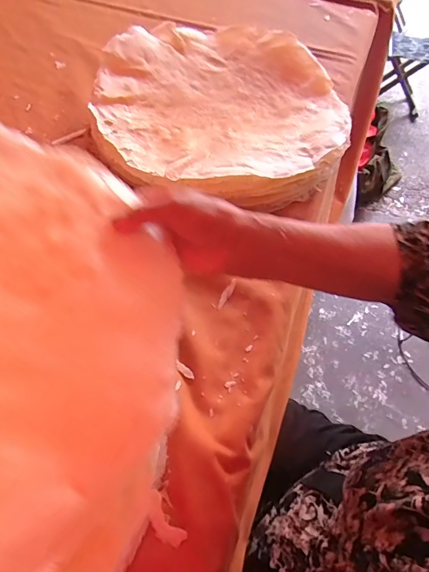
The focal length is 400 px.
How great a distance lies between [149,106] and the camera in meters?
0.574

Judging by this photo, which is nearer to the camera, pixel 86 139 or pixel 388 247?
pixel 388 247

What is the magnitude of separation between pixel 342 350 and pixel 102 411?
1.128m

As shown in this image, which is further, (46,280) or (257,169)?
(257,169)

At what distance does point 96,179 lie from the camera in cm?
35.2

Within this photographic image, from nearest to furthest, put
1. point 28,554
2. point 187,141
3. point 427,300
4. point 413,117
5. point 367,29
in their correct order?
point 28,554, point 427,300, point 187,141, point 367,29, point 413,117

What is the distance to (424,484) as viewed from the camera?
0.282 m

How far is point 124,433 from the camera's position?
0.903ft

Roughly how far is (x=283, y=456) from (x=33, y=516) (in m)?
0.400

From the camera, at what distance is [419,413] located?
119.8cm

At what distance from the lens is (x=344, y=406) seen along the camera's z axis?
3.927 ft

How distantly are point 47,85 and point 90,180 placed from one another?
44.1 centimetres

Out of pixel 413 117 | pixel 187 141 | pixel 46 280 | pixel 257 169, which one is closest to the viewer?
pixel 46 280

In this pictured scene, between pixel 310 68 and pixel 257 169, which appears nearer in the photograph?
pixel 257 169

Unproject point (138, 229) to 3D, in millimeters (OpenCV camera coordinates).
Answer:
(-64, -47, 332)

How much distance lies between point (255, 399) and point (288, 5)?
2.919 ft

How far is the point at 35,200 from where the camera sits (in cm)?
33.9

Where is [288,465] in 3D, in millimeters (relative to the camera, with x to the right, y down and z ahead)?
(105, 256, 570)

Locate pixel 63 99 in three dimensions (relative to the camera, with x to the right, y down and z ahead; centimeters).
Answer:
(-24.3, -30.0, 64.3)

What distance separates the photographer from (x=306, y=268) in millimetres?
349

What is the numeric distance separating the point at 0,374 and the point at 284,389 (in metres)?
0.346

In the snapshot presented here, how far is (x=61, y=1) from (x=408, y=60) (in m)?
2.009

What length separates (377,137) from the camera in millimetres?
1733
